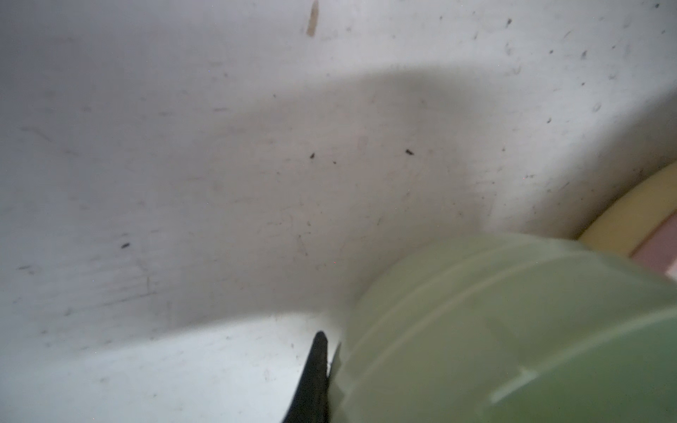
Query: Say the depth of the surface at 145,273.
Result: approx. 8 centimeters
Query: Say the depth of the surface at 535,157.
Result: approx. 10 centimeters
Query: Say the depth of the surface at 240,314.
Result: approx. 10 centimeters
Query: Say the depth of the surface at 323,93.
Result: approx. 7 centimeters
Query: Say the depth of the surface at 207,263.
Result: approx. 9 centimeters
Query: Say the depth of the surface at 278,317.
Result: approx. 10 centimeters
